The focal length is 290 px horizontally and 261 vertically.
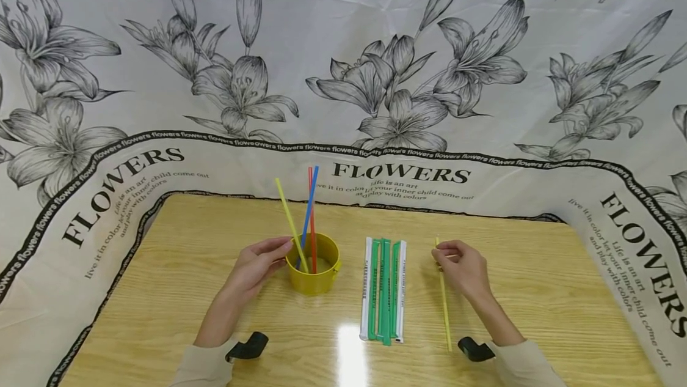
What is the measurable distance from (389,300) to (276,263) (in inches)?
9.21

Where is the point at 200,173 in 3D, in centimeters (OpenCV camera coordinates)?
(-32.5, -5.0, 65.7)

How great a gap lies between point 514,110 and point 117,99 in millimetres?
668

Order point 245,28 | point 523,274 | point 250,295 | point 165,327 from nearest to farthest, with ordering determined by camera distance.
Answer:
point 245,28 < point 250,295 < point 165,327 < point 523,274

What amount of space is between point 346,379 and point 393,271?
0.770 ft

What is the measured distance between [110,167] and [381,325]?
605 millimetres

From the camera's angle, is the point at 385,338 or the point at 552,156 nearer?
the point at 385,338

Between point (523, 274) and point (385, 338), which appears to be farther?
point (523, 274)

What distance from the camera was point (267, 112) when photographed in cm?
51.1

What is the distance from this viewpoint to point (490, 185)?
0.663 m

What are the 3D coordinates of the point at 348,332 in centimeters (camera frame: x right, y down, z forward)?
(0.9, 28.0, 52.6)

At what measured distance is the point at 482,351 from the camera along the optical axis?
1.441 feet

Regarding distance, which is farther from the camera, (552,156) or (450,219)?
(450,219)

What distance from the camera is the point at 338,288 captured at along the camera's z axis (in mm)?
584

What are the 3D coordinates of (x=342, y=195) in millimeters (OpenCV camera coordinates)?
(-3, 5, 700)

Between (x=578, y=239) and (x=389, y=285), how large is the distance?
493 mm

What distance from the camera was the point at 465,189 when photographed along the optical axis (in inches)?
26.47

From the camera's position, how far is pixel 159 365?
1.488ft

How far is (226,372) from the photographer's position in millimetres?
376

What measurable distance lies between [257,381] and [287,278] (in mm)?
194

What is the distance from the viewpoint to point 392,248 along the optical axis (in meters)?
0.654

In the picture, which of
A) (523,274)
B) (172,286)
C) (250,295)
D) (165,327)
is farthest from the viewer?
(523,274)

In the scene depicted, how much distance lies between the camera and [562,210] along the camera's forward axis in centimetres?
74.1
